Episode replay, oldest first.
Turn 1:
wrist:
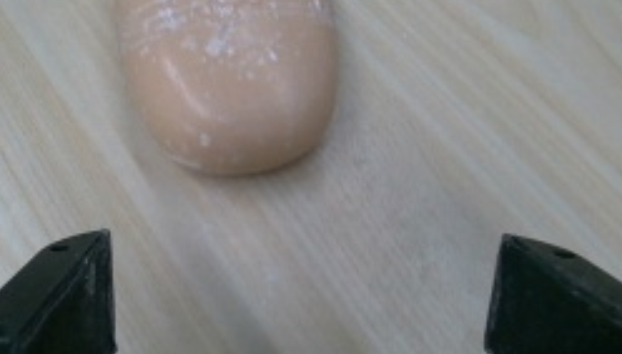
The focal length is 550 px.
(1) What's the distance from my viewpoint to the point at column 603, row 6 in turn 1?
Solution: Approximately 18.5 cm.
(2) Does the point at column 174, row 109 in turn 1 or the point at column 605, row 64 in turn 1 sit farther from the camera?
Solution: The point at column 605, row 64 in turn 1.
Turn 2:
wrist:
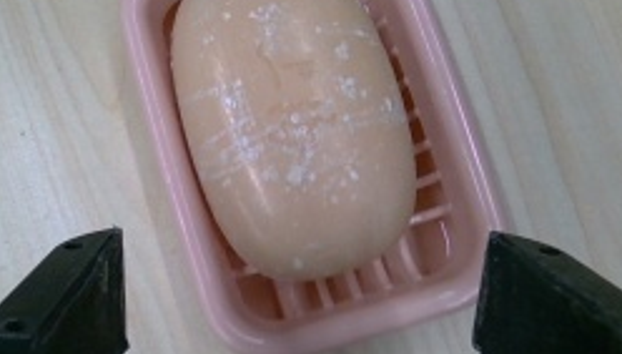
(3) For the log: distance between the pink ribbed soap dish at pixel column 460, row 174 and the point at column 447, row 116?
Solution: Approximately 1.6 cm.
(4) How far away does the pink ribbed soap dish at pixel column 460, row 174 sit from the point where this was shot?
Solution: Approximately 15.4 cm.
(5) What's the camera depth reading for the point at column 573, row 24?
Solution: Approximately 19.9 cm.
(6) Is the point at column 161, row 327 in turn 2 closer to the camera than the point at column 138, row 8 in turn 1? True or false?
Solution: False.
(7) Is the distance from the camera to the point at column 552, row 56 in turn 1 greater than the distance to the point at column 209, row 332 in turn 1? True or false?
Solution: True.
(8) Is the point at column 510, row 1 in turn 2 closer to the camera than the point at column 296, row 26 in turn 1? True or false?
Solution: False.
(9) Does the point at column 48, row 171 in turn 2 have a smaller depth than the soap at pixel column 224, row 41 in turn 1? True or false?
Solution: False.
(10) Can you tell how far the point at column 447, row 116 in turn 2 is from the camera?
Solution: Approximately 15.6 cm.
